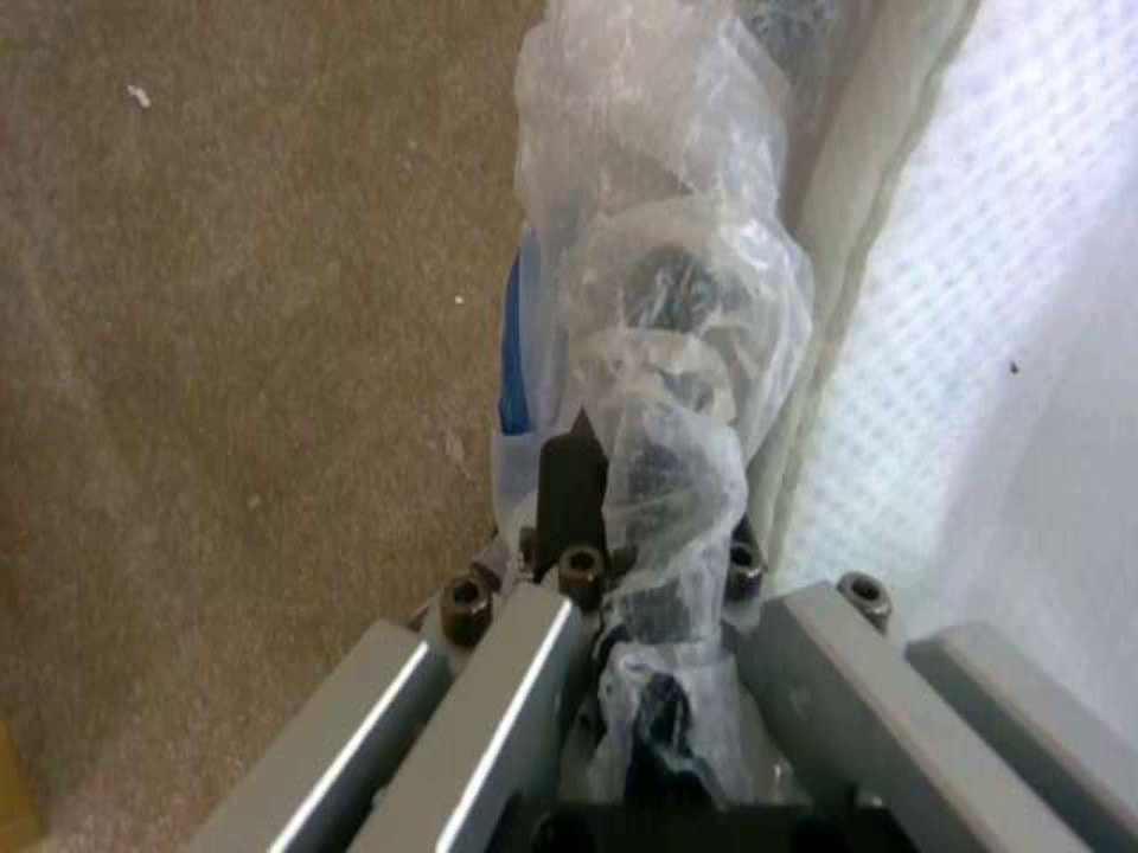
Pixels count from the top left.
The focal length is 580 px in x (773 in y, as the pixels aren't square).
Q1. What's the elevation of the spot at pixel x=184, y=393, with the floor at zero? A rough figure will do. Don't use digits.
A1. Zero millimetres.

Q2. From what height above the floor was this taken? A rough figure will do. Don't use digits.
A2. Three hundred sixty millimetres.

